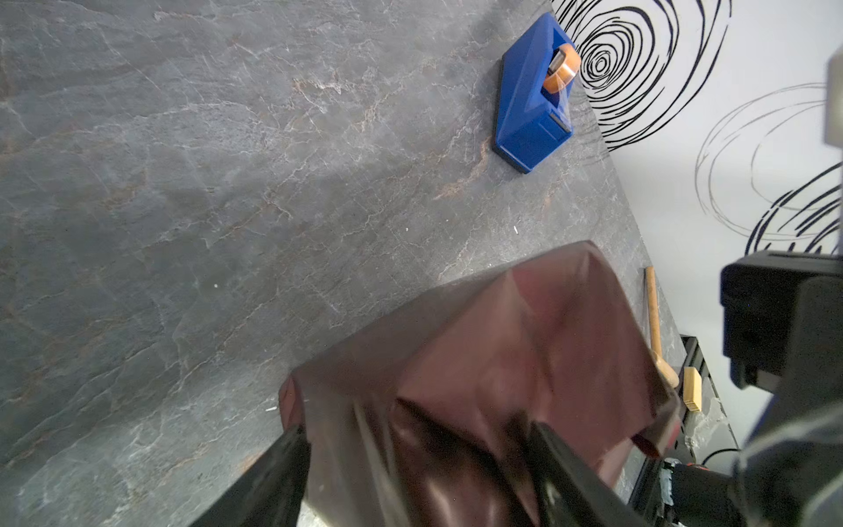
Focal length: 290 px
my fingertips and the creased paper at pixel (501, 365): how far apart? A rough figure will do. 3 cm
